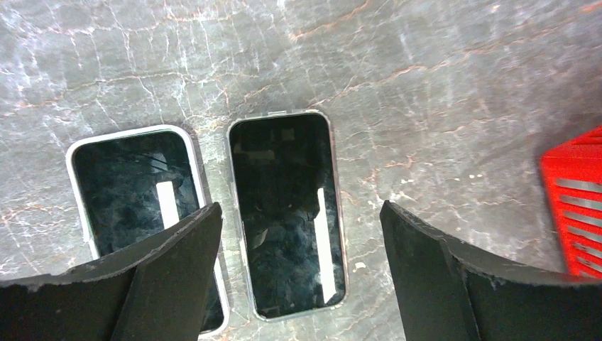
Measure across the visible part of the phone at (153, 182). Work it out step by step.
Real size ≈ 7.9 cm
Endpoints: (77, 201), (199, 172)
Size in pixels = √((199 - 77)² + (201 - 172)²) = 125 px
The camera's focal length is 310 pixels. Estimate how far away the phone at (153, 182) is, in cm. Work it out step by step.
Depth = focal length · real size / size in pixels = 310 · 7.9 / 125 = 19.6 cm
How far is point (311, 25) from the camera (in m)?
0.215
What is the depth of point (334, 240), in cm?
23.6
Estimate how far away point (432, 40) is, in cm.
23.1
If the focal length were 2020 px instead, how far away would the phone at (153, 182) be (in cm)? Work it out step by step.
Depth = focal length · real size / size in pixels = 2020 · 7.9 / 125 = 127.7 cm
